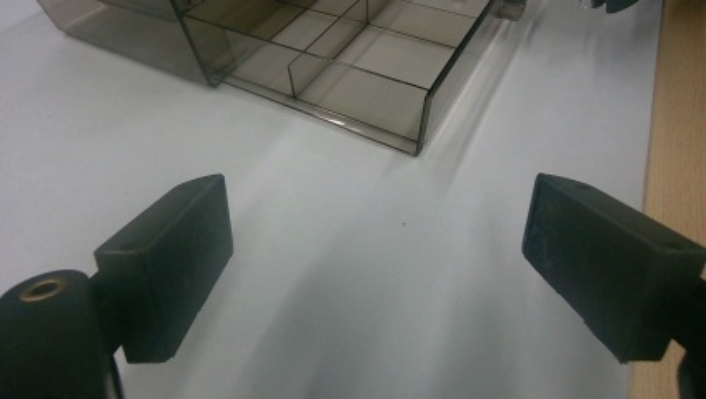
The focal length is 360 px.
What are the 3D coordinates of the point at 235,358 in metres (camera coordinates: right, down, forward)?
(-0.035, 0.047, 0.106)

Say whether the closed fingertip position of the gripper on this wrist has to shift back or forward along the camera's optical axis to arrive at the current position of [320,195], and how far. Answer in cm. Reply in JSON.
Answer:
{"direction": "forward", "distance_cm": 2.8}

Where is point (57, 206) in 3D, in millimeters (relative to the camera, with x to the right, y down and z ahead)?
(-119, 3, 144)

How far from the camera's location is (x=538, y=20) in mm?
205

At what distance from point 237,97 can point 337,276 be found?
0.110 metres

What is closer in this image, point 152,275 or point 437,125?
point 152,275

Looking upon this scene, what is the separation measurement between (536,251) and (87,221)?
0.156 m

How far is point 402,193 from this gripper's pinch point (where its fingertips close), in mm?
28

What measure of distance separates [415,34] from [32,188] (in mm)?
199

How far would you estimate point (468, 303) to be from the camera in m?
0.111

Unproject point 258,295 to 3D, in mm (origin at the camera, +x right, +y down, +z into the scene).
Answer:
(-31, 31, 117)

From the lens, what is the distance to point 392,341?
106 mm

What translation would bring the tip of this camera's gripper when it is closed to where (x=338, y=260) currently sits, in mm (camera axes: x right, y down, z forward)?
(-15, 19, 11)

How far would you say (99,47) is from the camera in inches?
8.51

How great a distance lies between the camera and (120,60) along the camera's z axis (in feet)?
0.677

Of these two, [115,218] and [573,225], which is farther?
[115,218]

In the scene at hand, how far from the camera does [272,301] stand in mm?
115

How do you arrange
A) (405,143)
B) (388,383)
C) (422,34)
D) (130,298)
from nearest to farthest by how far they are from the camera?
(130,298)
(388,383)
(405,143)
(422,34)

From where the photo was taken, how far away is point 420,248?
12.4 cm

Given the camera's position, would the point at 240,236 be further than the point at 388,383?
Yes

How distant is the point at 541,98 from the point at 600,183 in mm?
51

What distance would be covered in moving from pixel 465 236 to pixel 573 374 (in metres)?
0.049

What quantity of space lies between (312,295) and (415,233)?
0.041 m

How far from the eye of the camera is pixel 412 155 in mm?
149

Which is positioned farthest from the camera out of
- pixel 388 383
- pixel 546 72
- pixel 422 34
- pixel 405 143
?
pixel 422 34

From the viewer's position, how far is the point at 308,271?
12.1cm

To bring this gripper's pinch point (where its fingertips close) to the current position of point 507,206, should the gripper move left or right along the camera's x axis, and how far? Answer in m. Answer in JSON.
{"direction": "right", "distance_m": 0.046}
